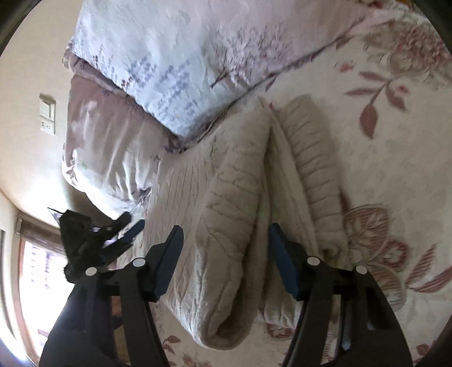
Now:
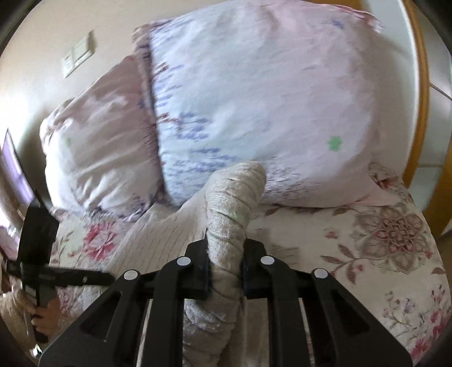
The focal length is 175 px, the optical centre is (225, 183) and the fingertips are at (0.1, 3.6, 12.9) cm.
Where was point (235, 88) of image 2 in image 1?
[141, 19]
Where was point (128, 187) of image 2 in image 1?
[143, 155]
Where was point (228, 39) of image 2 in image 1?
[109, 2]
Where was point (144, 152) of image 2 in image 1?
[135, 119]
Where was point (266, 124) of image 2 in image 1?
[184, 16]
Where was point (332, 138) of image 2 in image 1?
out of view
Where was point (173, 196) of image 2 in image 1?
[180, 133]
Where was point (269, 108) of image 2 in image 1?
[175, 5]
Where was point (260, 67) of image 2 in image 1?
out of view
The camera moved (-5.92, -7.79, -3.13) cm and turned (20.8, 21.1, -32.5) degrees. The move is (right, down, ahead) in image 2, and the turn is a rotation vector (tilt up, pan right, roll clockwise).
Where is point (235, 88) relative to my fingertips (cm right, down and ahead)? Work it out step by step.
Same point in image 1: (141, 19)
Lens distortion: too large to triangulate
Estimated depth ≈ 21.3 cm
Right of the camera ≈ 1.4 cm
Down from the camera ≈ -13.0 cm
From the fingertips = (right, down, depth) - fingertips = (1.4, -13.0, 21.3) - (0.1, 3.6, 12.9) = (1.3, -16.6, 8.4) cm
If I closed now, would that point be between the fingertips? no
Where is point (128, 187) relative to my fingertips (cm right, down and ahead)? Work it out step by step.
Same point in image 1: (143, 155)
Lens distortion: too large to triangulate
Estimated depth ≈ 30.9 cm
Right of the camera ≈ -19.4 cm
Down from the camera ≈ 0.7 cm
From the fingertips = (right, down, depth) - fingertips = (-19.4, 0.7, 30.9) - (0.1, 3.6, 12.9) = (-19.5, -2.9, 18.0) cm
If I closed now, would that point be between the fingertips? no
